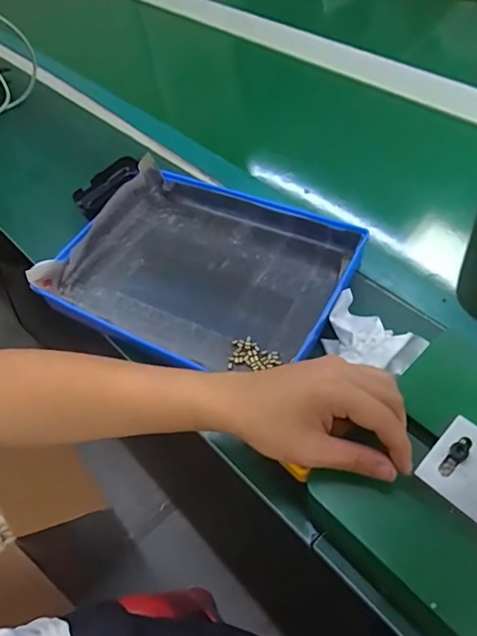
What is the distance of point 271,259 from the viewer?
562mm

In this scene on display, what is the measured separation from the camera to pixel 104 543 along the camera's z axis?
36.83 inches

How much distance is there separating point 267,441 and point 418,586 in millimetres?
131

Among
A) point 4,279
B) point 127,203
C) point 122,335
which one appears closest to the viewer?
point 122,335

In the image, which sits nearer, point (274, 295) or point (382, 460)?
point (382, 460)

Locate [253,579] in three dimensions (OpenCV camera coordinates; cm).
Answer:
(3.4, 60.6, 108.6)

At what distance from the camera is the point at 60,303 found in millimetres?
518

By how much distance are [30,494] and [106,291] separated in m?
0.794

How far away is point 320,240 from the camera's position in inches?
22.15

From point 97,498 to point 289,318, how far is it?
858 mm

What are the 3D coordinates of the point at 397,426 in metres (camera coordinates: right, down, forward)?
(0.104, 0.071, 0.307)

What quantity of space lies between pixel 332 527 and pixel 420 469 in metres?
0.095

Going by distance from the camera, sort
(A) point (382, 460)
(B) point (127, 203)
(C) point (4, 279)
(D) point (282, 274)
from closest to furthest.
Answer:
1. (A) point (382, 460)
2. (D) point (282, 274)
3. (B) point (127, 203)
4. (C) point (4, 279)

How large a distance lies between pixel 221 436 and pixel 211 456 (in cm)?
76.0

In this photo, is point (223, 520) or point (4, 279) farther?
point (4, 279)

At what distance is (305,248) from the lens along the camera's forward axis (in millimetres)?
569

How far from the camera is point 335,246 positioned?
55.5 cm

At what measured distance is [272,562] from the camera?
43.06 inches

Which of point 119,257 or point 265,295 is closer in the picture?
point 265,295

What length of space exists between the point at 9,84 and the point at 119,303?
63.8 centimetres

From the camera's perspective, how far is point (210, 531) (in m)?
1.134

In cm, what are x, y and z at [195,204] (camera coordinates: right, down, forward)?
(-5.7, -15.1, 62.4)

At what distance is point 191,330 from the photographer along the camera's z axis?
514 millimetres
